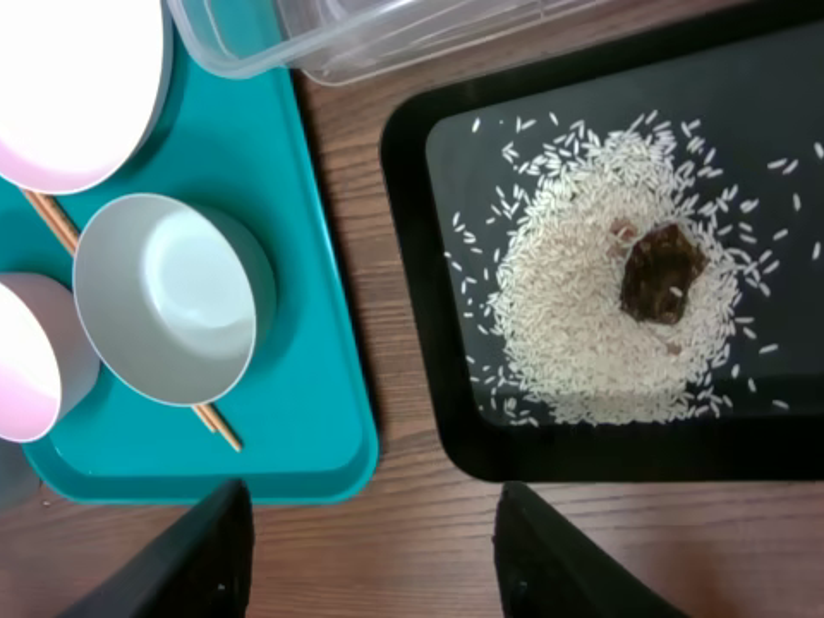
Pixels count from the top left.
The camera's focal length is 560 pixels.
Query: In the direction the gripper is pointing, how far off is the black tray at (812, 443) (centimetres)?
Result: 12.5cm
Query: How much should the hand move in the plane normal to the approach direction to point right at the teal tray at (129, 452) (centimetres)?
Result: Left: 18.3cm / down: 20.0cm
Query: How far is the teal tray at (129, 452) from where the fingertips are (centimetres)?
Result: 37.5cm
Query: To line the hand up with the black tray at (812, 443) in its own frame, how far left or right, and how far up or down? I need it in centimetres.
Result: Right: 19.3cm / down: 8.4cm
